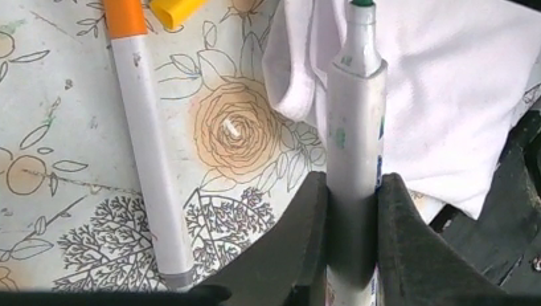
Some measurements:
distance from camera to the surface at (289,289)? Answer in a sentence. The surface at (289,289) lies at roughly 0.077 m from the camera.
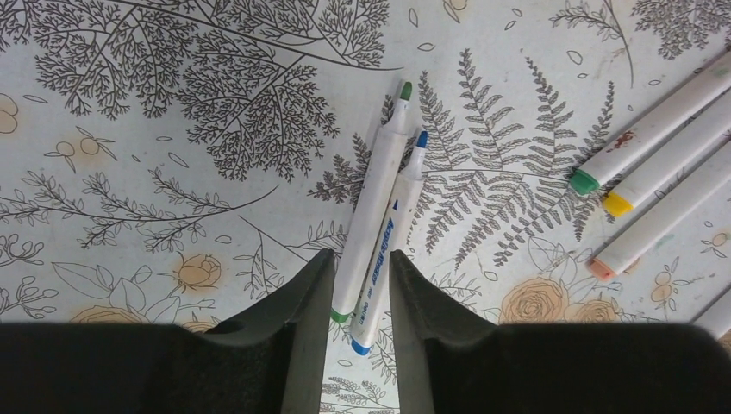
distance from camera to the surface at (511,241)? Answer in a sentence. The surface at (511,241) lies at roughly 0.187 m from the camera.
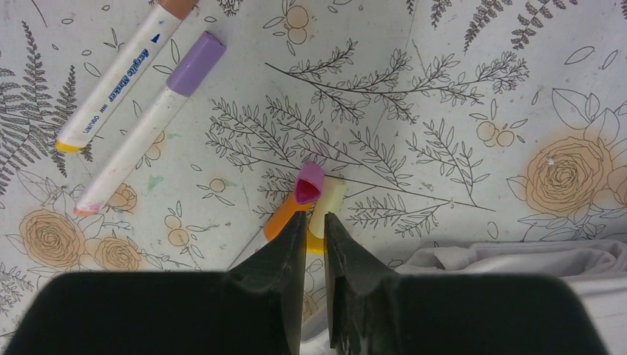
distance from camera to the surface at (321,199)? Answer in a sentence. The surface at (321,199) lies at roughly 0.168 m from the camera.
